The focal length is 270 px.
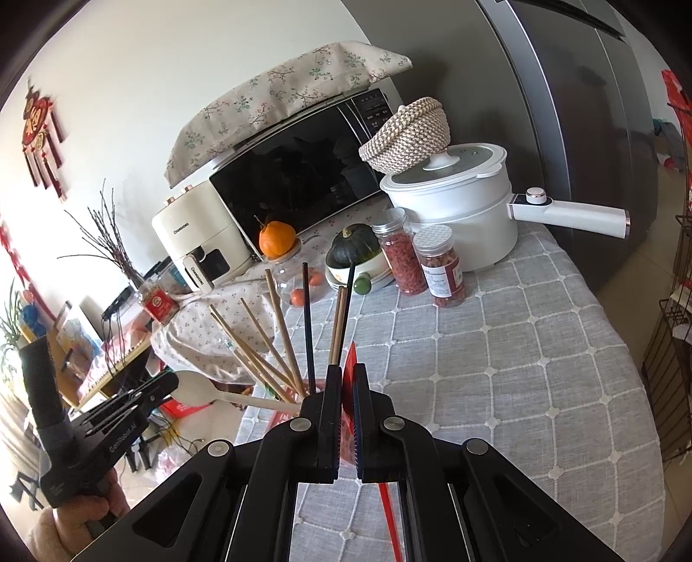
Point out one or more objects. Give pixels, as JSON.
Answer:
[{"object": "red spoon", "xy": [348, 368]}]

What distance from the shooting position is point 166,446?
87.0 centimetres

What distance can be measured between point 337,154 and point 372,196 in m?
0.147

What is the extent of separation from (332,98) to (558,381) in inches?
25.62

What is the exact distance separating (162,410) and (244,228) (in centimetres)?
99.5

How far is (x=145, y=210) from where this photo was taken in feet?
2.414

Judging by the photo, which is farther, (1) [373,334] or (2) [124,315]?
(2) [124,315]

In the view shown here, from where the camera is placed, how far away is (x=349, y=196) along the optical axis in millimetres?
600

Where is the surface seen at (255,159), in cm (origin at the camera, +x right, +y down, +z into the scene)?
(-20.2, -31.8, 49.9)

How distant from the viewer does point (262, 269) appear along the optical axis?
67.0 cm

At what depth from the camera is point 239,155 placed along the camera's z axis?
483mm

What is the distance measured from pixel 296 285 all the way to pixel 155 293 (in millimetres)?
495

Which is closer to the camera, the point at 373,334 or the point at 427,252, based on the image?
the point at 427,252

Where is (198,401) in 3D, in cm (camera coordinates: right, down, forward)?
(-13.8, 9.0, 20.7)

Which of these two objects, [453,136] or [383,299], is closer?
[383,299]

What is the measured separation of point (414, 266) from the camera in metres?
0.425

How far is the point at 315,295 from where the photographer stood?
60.2 cm

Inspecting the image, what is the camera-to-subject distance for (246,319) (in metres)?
0.697
